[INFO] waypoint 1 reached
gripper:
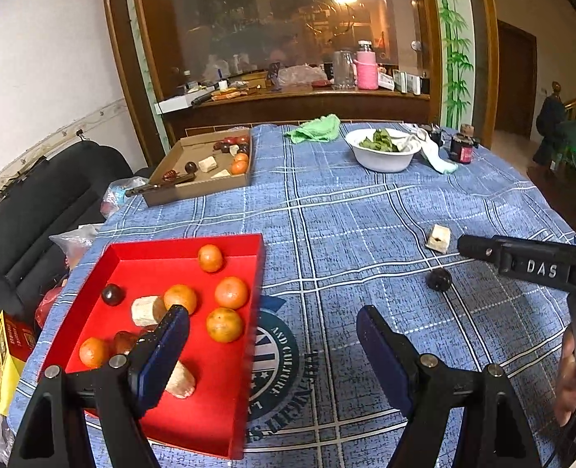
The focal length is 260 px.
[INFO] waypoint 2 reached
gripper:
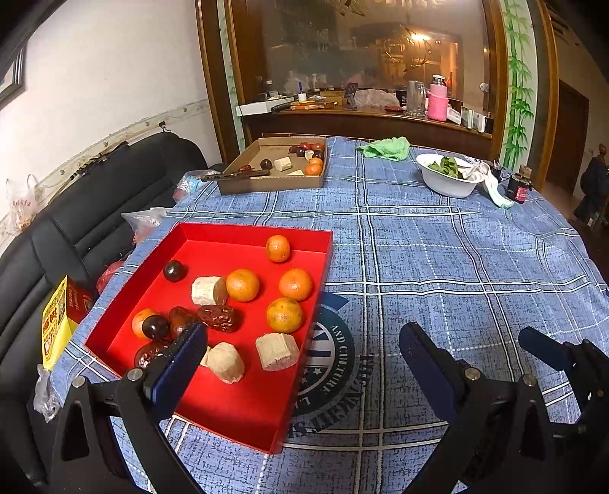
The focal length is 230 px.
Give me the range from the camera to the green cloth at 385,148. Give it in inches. Approx. 21.7 in
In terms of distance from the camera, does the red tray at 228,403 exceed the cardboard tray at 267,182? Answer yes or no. No
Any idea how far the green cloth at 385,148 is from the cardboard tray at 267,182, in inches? Approx. 13.8 in
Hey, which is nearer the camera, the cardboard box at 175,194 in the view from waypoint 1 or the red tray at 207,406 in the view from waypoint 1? The red tray
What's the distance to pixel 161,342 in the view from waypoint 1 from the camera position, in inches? Approx. 3.0 in
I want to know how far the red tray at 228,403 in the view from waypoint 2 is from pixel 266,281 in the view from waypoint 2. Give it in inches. Approx. 5.6 in
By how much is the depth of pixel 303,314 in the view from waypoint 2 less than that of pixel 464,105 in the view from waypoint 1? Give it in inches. 22.3 in
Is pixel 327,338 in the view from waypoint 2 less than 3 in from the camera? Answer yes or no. No
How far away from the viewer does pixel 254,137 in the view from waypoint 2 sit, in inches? Approx. 45.5 in
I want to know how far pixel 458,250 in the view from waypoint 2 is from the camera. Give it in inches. Approx. 11.0 in
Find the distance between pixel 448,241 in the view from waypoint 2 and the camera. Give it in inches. Approx. 11.5 in
